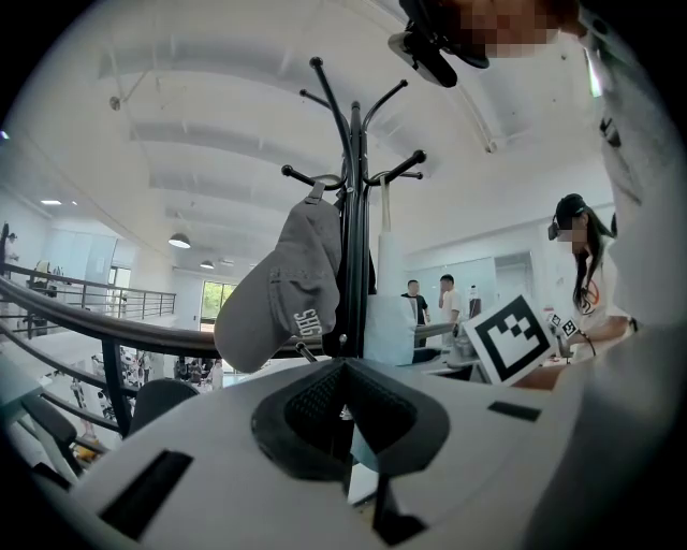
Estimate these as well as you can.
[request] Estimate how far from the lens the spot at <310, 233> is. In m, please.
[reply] That's 0.18 m.
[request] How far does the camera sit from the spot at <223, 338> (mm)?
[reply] 149 mm, roughly.
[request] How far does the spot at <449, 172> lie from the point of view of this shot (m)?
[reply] Somewhere near 2.36 m.
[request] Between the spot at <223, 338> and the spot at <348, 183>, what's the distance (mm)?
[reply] About 307 mm.
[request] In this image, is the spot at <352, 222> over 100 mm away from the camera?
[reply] yep
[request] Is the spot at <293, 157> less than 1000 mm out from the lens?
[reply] nope
